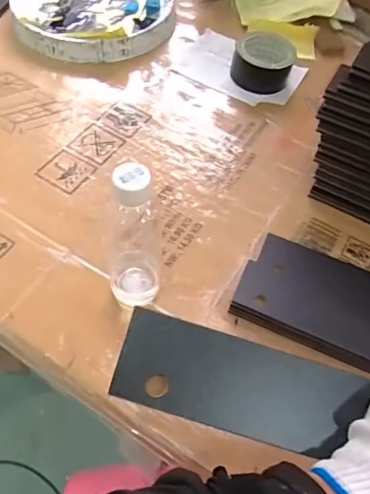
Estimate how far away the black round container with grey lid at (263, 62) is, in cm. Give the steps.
Edge pixels: (231, 61), (295, 61)
Physical size: about 10.7 cm
Size in pixels = 295 - 231 = 64 px
Focal length: about 430 px
Distance = focal length * physical size / size in pixels = 430 * 10.7 / 64 = 71.9 cm
